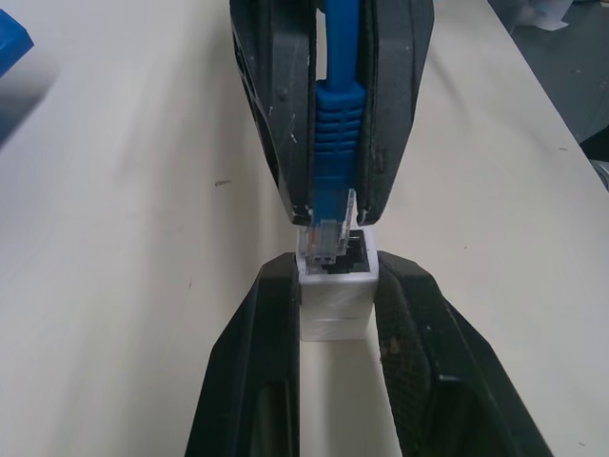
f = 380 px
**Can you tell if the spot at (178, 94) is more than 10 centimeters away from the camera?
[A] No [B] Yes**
B

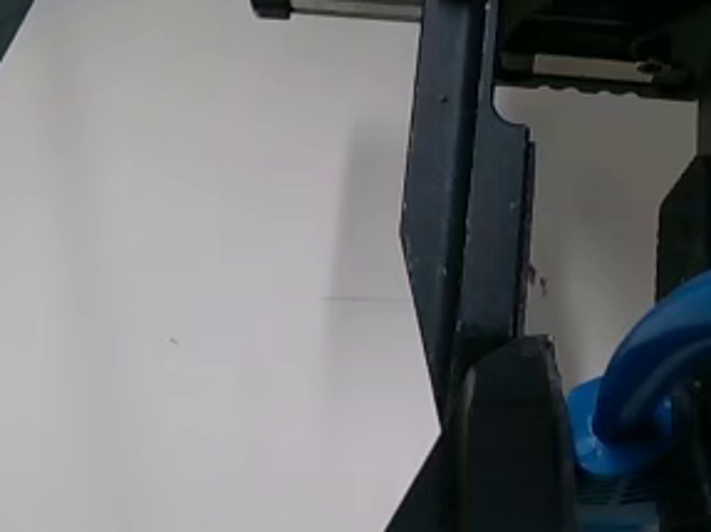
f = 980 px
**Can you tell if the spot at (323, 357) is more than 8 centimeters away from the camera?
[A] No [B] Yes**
B

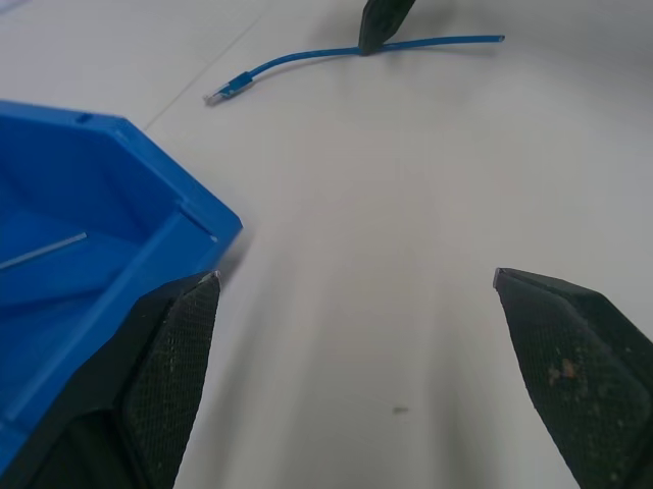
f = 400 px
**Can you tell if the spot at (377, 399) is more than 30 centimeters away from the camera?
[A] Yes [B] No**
B

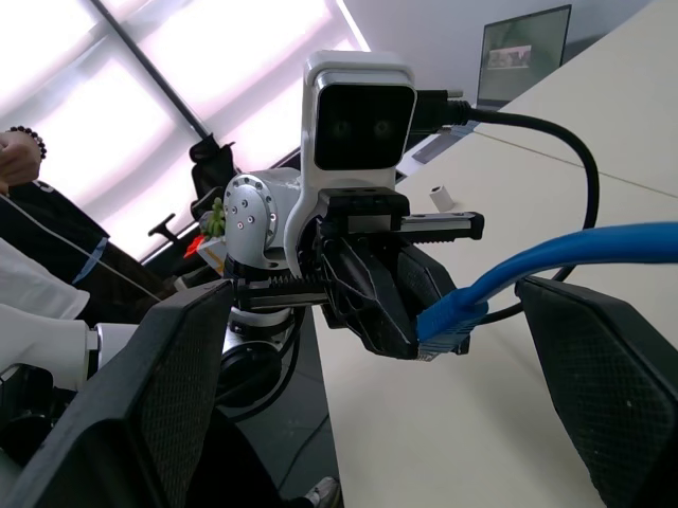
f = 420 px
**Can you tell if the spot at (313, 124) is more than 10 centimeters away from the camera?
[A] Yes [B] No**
A

